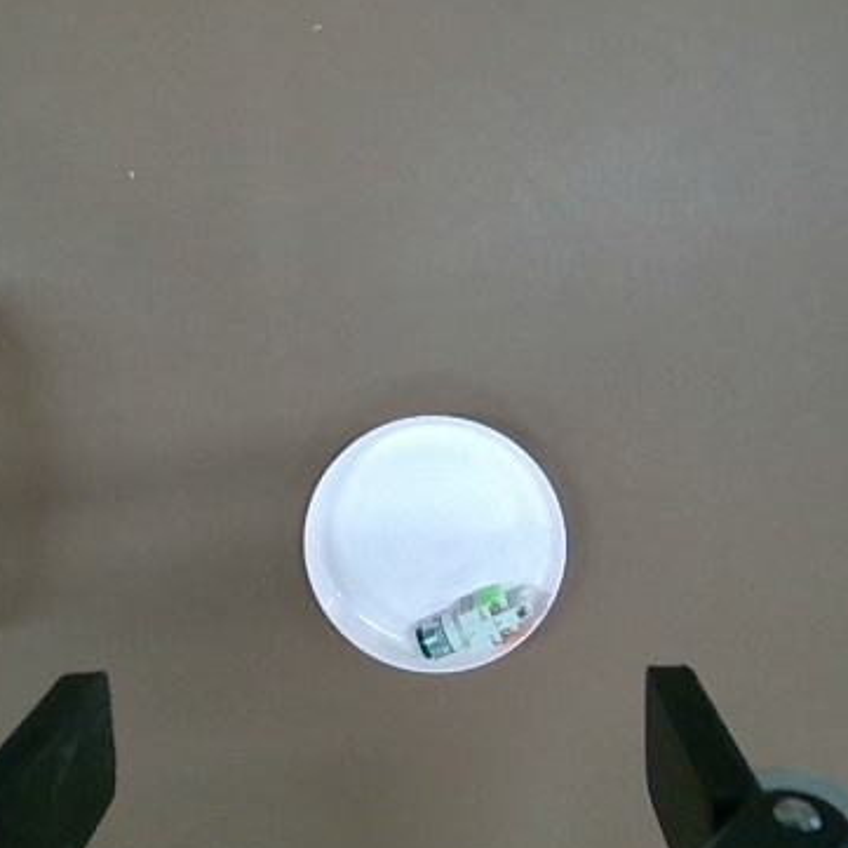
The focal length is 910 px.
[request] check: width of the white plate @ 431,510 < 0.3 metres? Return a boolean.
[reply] True
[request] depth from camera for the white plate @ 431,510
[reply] About 64.8 centimetres
